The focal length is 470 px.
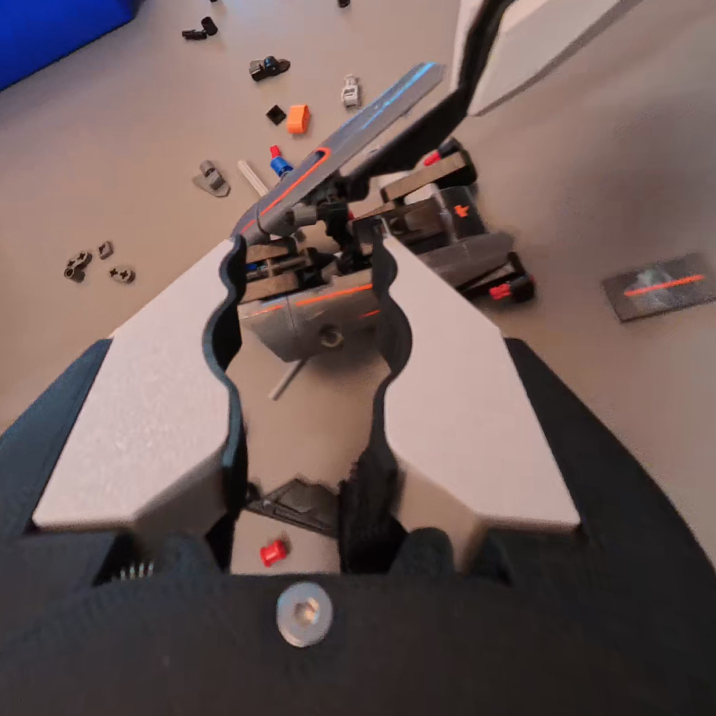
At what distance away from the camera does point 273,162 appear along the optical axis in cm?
20.8

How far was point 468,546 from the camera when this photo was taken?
0.070 m

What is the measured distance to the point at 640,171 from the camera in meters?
0.183

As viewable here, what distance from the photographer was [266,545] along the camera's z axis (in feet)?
0.633

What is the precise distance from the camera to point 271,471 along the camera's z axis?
0.198 meters

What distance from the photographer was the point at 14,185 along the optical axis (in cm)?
27.3

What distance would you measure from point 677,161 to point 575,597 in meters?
0.183

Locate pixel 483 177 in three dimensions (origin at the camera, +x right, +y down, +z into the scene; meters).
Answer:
(0.053, -0.078, 0.197)

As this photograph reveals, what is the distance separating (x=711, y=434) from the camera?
16.5 cm

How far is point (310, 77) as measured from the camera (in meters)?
0.230

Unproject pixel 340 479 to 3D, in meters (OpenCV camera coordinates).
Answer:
(-0.008, 0.045, 0.191)

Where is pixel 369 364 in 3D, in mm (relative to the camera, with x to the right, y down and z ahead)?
(3, 1, 196)

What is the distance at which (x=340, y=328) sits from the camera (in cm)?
17.7

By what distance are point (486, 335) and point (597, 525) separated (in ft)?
0.127

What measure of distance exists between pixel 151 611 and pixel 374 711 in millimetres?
24

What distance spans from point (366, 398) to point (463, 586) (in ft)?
0.450
